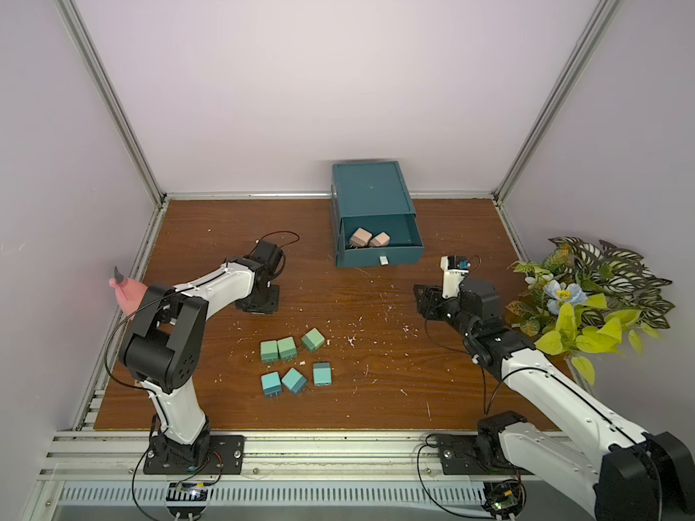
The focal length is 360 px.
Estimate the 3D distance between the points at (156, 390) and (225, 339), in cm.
39.4
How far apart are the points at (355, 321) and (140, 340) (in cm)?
57.6
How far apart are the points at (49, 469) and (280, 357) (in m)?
0.52
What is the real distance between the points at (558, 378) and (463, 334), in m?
0.18
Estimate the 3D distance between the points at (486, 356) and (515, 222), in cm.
76.3
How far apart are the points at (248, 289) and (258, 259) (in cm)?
11.9
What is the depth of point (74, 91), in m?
0.94
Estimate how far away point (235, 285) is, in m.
0.64
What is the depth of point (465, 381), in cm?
84.6
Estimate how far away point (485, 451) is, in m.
0.66
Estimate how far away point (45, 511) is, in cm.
70.0
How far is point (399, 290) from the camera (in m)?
1.00
